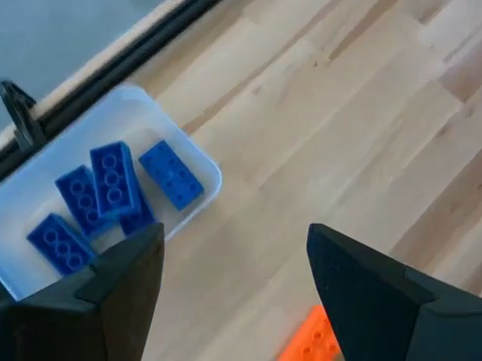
(1) Is advancing the gripper 100 millimetres enough to take its fingertips past the black clamp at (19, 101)?
Solution: No.
(2) Say right or left: where are the gripper jaws relative to the orange studded block at (313, 346) in the photo?
Solution: Left.
(3) quick one: does the black clamp move right or left to get to the orange studded block at (313, 346)?
Solution: Right.
(4) Judging by the image, which way, down or up, should the black clamp go to reach the orange studded block at (313, 346)?
Solution: Down.
